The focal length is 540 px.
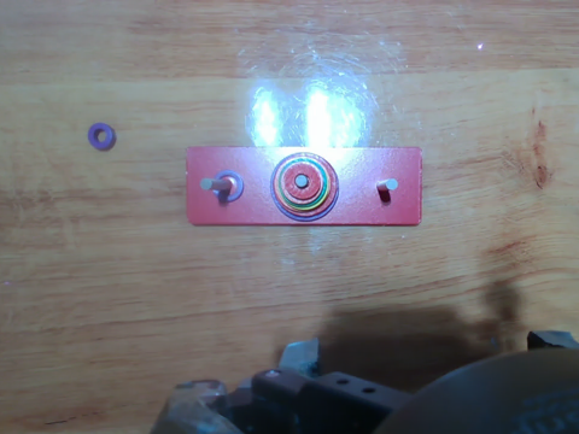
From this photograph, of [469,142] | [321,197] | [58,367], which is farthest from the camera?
[58,367]

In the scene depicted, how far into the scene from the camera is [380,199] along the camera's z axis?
0.413 metres

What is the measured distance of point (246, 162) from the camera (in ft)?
1.384

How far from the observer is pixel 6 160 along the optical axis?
44.1cm

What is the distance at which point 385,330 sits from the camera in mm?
422

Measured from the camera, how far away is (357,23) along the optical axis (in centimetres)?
42.0

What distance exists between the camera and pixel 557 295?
1.351 feet

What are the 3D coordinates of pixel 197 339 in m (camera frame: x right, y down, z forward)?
(-0.072, 0.096, 0.433)

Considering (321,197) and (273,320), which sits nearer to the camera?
(321,197)

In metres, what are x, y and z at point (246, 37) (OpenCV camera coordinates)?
(-0.033, -0.138, 0.426)

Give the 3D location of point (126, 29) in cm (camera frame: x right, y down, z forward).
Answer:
(-12.5, -14.4, 43.3)

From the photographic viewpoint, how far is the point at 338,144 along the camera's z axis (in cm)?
42.3

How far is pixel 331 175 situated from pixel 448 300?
0.134 metres

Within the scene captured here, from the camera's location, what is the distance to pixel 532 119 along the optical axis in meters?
0.411

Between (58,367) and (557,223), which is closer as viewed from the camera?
(557,223)

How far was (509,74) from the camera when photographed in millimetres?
412

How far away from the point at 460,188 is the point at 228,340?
21.6 cm

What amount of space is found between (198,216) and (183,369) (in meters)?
0.121

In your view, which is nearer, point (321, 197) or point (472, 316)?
point (321, 197)

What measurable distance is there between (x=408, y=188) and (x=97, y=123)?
0.803 ft

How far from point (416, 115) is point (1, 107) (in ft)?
1.054

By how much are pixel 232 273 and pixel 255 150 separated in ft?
0.320

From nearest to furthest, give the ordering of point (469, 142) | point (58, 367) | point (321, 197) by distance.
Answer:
point (321, 197), point (469, 142), point (58, 367)
